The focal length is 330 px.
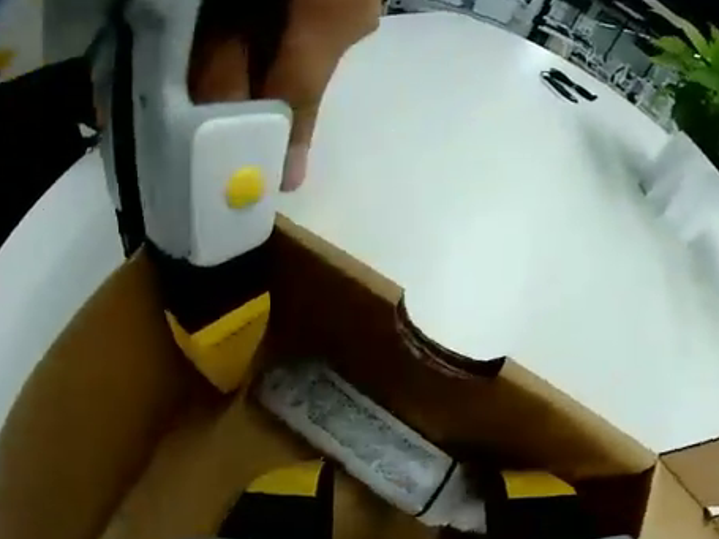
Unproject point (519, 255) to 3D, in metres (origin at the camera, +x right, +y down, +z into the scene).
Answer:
(0.119, -0.013, 0.230)

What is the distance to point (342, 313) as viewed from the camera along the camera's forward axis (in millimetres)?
96

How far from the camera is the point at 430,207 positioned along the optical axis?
0.804 feet

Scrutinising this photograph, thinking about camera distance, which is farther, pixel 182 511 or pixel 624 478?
pixel 182 511

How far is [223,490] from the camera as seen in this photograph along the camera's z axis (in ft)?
0.372

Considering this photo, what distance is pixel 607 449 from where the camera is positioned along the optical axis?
64mm

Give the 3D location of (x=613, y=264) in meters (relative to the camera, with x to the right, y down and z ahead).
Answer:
(0.238, -0.013, 0.249)

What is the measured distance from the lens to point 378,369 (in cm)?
10.5

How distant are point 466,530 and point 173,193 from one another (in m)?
0.159

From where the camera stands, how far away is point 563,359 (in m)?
0.179

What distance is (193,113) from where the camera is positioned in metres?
0.048

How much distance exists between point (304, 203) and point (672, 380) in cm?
33.6

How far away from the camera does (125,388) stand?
0.297ft

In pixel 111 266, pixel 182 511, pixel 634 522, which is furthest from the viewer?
pixel 111 266

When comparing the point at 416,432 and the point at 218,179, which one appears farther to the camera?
the point at 416,432

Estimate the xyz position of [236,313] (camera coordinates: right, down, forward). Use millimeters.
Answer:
(-33, 11, 83)

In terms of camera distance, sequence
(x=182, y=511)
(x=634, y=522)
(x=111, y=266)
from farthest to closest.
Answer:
(x=111, y=266), (x=182, y=511), (x=634, y=522)

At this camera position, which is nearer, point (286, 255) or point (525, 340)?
point (286, 255)

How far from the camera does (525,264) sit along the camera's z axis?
22.5cm

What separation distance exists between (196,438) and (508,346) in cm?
17.6

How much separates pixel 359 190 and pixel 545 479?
214mm

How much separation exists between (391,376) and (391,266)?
0.351 feet

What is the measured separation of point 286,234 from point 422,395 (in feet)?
0.207
